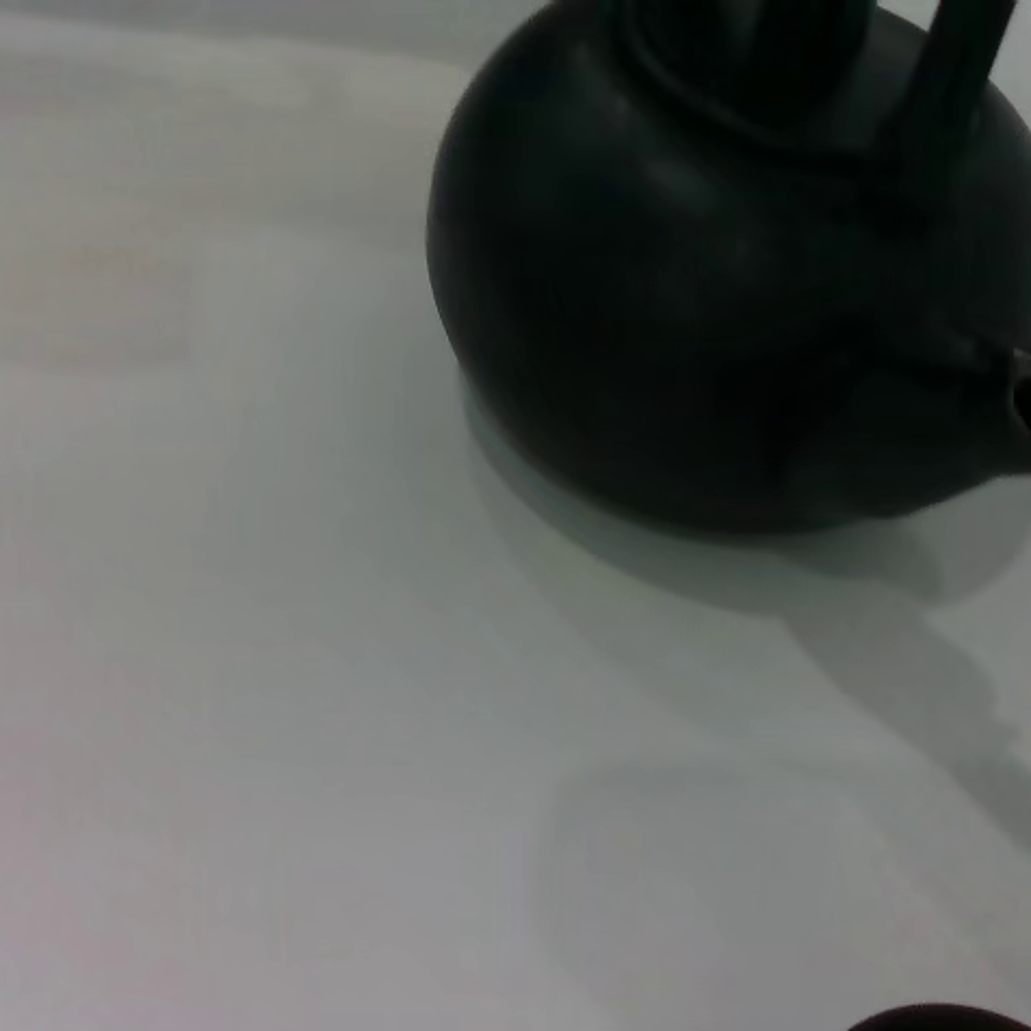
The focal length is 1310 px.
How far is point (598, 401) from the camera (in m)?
0.240
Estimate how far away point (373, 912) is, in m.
0.210
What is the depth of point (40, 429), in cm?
26.7
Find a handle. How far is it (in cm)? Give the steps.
Position in the image: (917, 150)
Endpoints: (908, 84), (975, 110)
Apparent size = √((975 - 908)² + (110 - 84)²) = 72 px
Actual size ≈ 1.2 cm
Depth = focal length · actual size / apparent size = 1310 · 1.2 / 72 = 21.8 cm
